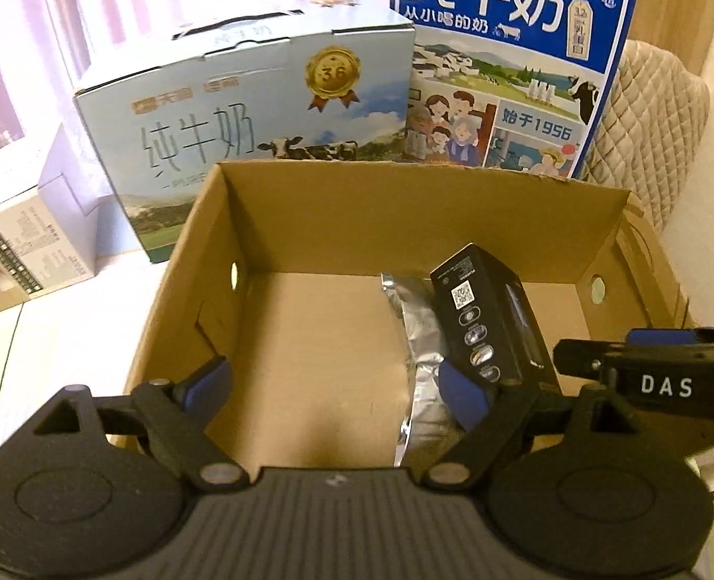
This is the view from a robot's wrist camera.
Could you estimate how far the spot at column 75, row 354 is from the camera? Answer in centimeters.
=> 29.6 cm
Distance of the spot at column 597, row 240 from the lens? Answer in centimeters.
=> 30.2 cm
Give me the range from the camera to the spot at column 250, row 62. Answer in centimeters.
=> 23.8 cm
